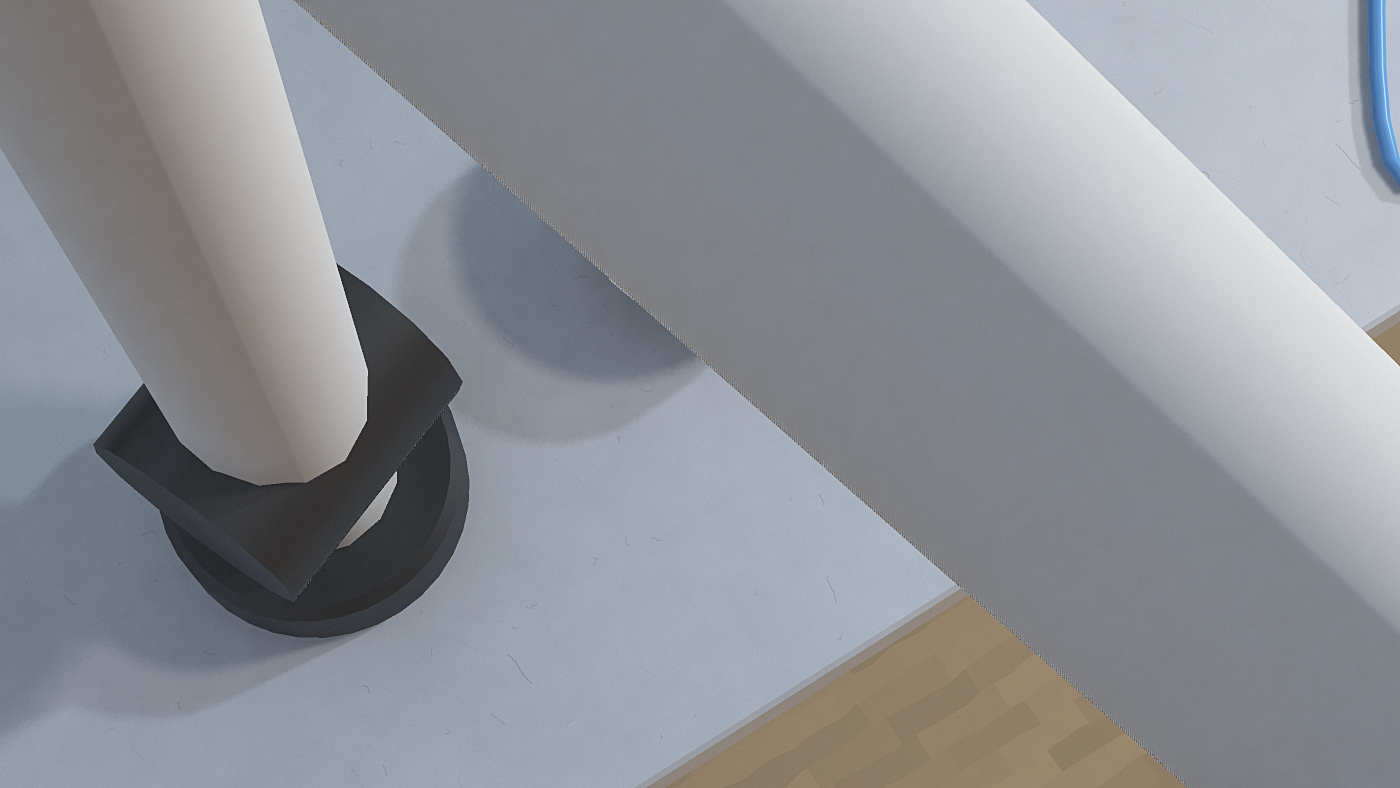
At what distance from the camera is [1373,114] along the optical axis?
0.967 metres

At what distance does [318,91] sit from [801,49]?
0.698m

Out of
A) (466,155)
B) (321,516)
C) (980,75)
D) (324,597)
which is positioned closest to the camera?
(980,75)

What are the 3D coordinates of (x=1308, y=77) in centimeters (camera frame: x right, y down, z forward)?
(23.5, -12.2, 97.7)

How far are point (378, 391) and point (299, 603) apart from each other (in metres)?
0.109

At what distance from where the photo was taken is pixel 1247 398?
1.050 ft

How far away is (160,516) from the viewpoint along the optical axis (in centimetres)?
92.4

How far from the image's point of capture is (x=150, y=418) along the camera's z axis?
0.798 meters

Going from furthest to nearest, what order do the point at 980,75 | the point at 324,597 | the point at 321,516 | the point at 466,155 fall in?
the point at 466,155
the point at 324,597
the point at 321,516
the point at 980,75

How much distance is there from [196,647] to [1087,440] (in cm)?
64.2

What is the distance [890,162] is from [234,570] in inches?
24.18

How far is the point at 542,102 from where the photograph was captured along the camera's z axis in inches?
11.89

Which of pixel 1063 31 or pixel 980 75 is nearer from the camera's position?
pixel 980 75

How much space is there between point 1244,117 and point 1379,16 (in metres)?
0.067

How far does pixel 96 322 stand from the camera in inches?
37.25

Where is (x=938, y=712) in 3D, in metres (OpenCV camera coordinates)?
(0.147, 0.196, 1.554)

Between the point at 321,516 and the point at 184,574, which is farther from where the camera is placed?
the point at 184,574

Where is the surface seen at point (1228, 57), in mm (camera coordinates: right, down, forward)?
(205, -130, 979)

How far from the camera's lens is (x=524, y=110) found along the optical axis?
0.303m

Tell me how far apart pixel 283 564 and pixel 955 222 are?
52.5cm

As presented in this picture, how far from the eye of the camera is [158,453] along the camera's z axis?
78.8 cm

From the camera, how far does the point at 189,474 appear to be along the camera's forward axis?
78.5 cm
